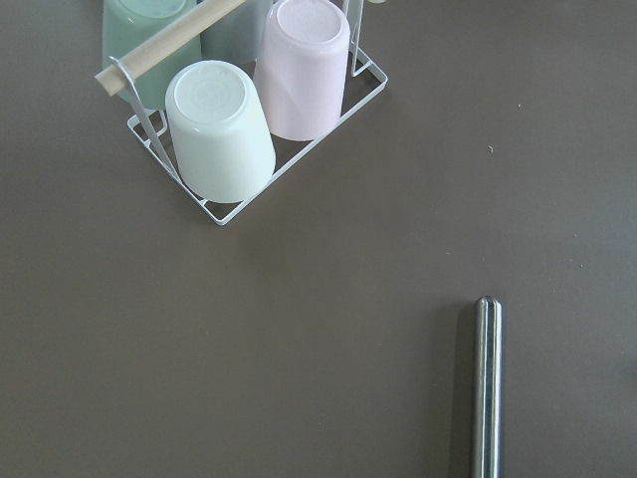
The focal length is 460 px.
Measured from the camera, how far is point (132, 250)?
42.2cm

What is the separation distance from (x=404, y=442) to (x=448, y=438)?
0.041m

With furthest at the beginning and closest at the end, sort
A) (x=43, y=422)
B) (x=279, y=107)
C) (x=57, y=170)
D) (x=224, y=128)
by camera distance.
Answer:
(x=57, y=170) > (x=43, y=422) > (x=279, y=107) > (x=224, y=128)

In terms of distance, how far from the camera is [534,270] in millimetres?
460

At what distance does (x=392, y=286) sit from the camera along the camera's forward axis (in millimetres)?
441

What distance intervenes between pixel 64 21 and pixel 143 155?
0.166 metres

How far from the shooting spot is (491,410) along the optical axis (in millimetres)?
405

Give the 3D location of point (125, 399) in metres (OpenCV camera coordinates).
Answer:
(-0.164, 0.135, 0.394)

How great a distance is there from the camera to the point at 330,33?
0.308 m

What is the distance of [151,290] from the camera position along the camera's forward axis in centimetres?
41.6

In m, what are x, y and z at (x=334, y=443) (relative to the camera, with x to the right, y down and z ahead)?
(0.014, 0.176, 0.405)

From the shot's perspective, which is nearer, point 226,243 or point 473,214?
point 226,243

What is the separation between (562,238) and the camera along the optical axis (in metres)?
0.471

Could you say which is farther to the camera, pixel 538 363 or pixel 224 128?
pixel 538 363

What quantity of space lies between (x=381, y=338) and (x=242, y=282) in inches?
5.46

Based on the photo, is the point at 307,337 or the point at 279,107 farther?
the point at 307,337

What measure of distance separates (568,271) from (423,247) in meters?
0.151

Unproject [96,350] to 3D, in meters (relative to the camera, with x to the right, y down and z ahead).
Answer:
(-0.193, 0.094, 0.400)

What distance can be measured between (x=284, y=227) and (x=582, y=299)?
0.998 feet

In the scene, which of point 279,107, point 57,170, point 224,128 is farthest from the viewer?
point 57,170

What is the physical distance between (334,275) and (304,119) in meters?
0.154

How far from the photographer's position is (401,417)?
16.36 inches

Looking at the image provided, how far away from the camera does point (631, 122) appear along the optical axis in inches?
20.09
